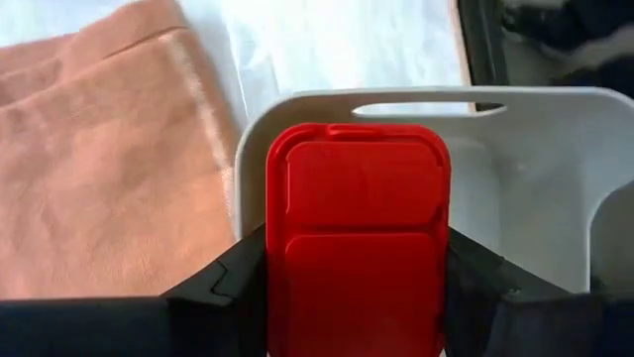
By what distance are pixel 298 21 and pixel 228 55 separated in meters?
0.045

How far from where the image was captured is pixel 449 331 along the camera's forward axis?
0.270 ft

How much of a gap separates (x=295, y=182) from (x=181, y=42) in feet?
0.495

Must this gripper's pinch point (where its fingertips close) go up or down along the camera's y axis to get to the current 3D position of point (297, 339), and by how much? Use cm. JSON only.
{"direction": "down", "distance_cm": 1.9}

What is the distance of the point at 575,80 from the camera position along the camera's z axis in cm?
19.8

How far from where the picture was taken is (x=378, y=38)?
0.188 m

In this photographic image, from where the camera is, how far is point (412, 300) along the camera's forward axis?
0.252 ft

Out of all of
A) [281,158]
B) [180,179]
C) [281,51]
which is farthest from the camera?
[281,51]

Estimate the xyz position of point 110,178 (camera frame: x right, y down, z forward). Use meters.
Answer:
(-0.110, -0.002, 0.168)

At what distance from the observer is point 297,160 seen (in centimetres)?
7.4

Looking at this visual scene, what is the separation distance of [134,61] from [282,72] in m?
0.081

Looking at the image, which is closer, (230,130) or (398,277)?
(398,277)

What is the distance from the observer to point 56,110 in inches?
6.52

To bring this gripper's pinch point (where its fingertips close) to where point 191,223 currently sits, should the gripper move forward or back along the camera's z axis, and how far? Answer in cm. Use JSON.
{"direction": "forward", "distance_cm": 5.6}

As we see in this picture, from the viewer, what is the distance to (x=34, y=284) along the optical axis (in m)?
0.177

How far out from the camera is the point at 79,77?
6.69 inches

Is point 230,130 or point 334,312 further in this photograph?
point 230,130

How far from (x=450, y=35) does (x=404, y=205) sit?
0.525 ft

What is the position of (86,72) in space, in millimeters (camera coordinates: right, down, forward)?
(-126, -59, 172)

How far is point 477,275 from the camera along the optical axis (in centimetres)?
7.0

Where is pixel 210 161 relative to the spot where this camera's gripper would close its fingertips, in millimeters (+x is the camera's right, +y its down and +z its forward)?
(-66, -29, 55)

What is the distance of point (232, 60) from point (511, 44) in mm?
168

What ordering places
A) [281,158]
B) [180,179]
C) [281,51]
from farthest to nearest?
[281,51] → [180,179] → [281,158]

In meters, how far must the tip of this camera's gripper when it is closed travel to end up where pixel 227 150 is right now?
0.092

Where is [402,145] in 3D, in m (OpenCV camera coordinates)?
(0.019, -0.008, 0.075)

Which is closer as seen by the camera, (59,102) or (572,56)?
(59,102)
